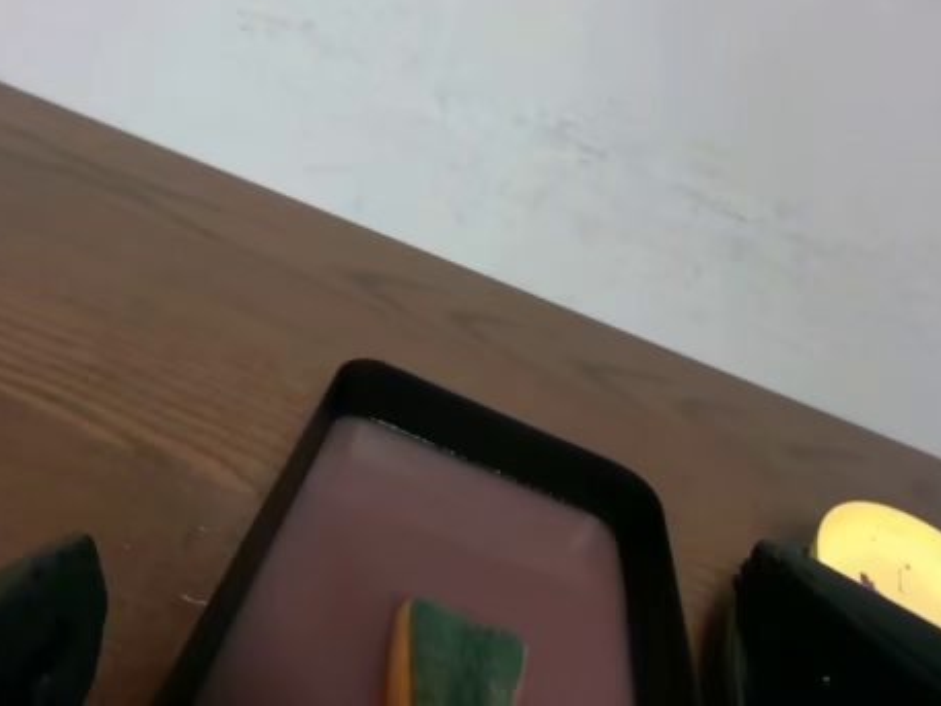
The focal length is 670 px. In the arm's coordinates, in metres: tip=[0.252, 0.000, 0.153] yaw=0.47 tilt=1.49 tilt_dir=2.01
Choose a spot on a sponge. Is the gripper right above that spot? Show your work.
Sponge: at (456, 657)
Going straight down, the gripper lands: below the picture
Error right in the picture ~ 0.067 m
Error up in the picture ~ 0.087 m
Picture right, in the arm's axes = (cos(yaw), sin(yaw)) = (cos(0.47), sin(0.47)) = (0.892, 0.453)
Picture up, in the arm's axes = (-sin(yaw), cos(yaw)) = (-0.453, 0.892)
Move = error right * picture right + error up * picture up = 0.067 * (0.892, 0.453) + 0.087 * (-0.453, 0.892) = (0.020, 0.108) m
Target = tip + move = (0.252, 0.000) + (0.020, 0.108) = (0.272, 0.108) m
Length of the move = sqrt(0.020**2 + 0.108**2) = 0.110 m
Lined up (within 0.02 m)? 0.110 >= 0.02, so no
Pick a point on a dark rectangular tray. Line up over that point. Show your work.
Dark rectangular tray: at (373, 394)
Going straight down, the gripper lands: below the picture
Error right in the picture ~ 0.026 m
Error up in the picture ~ 0.238 m
Picture right, in the arm's axes = (cos(yaw), sin(yaw)) = (cos(0.47), sin(0.47)) = (0.892, 0.453)
Picture up, in the arm's axes = (-sin(yaw), cos(yaw)) = (-0.453, 0.892)
Move = error right * picture right + error up * picture up = 0.026 * (0.892, 0.453) + 0.238 * (-0.453, 0.892) = (-0.085, 0.224) m
Target = tip + move = (0.252, 0.000) + (-0.085, 0.224) = (0.167, 0.224) m
Length of the move = sqrt((-0.085)**2 + 0.224**2) = 0.240 m
Lined up to begin with (within 0.02 m)? 0.240 >= 0.02, so no
